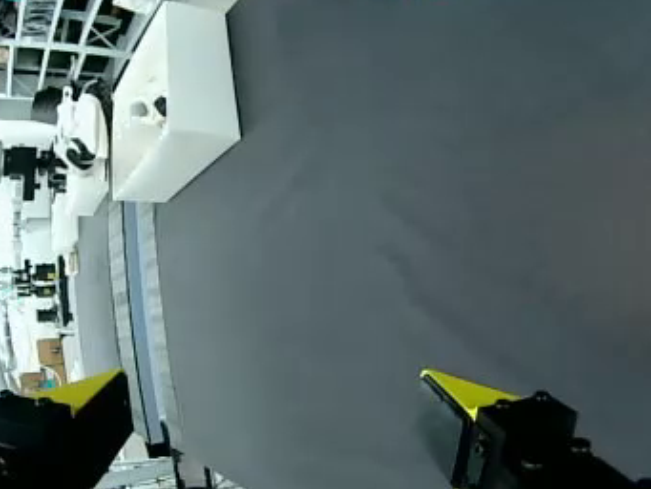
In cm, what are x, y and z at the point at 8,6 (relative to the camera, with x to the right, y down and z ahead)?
(-277.0, -215.5, 226.6)

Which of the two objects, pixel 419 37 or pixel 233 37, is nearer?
pixel 419 37

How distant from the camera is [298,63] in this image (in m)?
0.564

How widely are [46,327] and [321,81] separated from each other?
4.465 meters

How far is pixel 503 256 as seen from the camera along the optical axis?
356 mm

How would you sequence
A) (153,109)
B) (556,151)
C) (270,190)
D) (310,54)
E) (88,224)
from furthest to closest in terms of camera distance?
1. (88,224)
2. (153,109)
3. (270,190)
4. (310,54)
5. (556,151)

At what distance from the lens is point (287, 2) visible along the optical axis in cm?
58.0

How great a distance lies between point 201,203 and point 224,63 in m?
0.289

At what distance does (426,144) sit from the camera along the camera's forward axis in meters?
0.415

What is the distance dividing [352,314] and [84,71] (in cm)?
490.5

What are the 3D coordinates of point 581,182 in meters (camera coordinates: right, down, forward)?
(0.226, -0.051, 0.297)

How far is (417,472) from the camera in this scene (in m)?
0.417

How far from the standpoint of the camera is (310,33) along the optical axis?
1.778 ft

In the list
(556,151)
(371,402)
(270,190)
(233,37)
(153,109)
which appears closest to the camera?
(556,151)

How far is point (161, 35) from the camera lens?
70.0 cm

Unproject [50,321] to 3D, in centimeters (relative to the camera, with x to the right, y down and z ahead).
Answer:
(-288.1, 85.9, 347.4)

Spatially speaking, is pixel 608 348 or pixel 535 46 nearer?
pixel 608 348

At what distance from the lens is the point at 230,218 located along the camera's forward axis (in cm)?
71.4

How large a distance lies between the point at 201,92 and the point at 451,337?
1.824 ft

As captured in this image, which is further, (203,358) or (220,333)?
(203,358)

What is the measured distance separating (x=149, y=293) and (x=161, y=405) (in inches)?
16.68

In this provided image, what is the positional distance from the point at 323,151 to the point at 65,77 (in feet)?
16.422

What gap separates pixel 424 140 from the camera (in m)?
0.417
